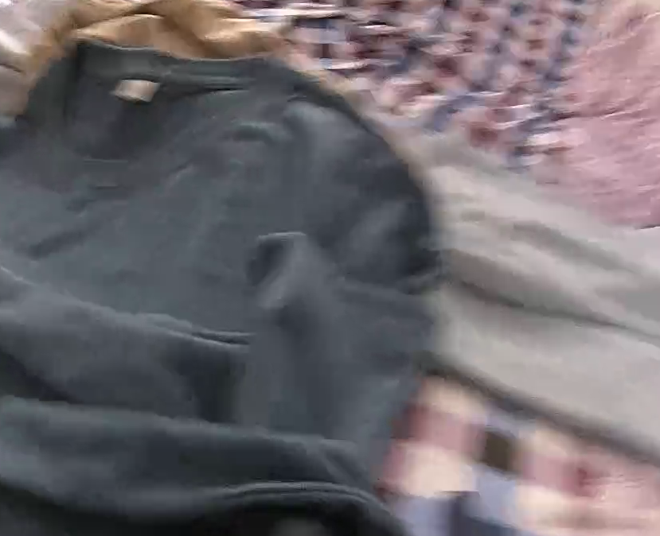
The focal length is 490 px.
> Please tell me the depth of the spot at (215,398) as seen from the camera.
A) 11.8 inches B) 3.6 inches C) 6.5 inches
C
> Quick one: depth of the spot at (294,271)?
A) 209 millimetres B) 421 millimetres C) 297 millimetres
A
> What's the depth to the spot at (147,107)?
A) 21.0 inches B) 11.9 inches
B
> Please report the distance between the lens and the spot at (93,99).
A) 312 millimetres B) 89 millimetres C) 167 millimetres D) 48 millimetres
A
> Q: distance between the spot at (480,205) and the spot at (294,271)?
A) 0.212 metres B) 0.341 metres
A
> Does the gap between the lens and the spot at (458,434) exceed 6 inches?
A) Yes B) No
A
